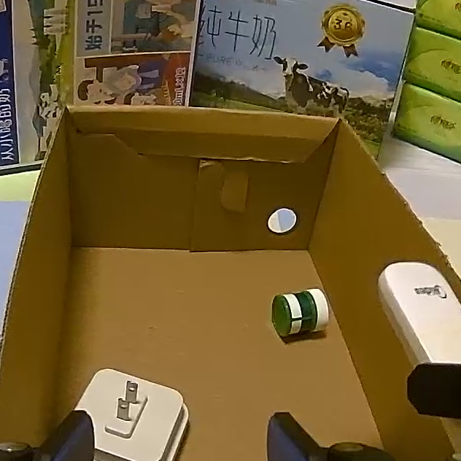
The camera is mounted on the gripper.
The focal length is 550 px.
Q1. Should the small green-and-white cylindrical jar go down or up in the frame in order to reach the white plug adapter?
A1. Down

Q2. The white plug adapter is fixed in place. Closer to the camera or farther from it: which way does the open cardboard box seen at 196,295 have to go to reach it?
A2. Closer

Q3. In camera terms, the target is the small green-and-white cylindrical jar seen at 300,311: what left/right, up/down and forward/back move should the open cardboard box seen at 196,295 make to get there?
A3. Right: 0.07 metres, down: 0.01 metres and back: 0.04 metres

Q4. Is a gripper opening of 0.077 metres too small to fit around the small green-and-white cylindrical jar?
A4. No

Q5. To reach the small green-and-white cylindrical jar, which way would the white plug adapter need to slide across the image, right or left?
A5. Right

